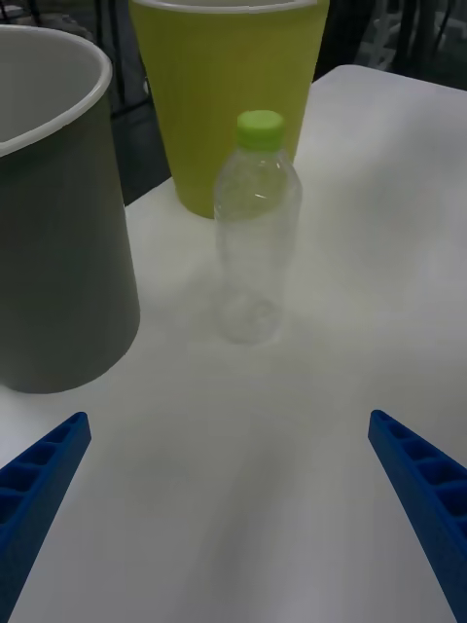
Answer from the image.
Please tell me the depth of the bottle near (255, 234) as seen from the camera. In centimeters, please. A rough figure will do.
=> It's about 27 cm away.
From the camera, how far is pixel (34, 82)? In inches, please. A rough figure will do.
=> Looks like 11 in.
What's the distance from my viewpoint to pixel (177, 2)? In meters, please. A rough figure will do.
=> That's 0.43 m.
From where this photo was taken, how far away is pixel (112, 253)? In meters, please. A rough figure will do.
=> It's 0.28 m away.
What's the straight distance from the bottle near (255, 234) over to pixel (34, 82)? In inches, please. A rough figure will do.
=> Somewhere around 8 in.
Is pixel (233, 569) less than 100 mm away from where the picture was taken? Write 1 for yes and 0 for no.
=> 0
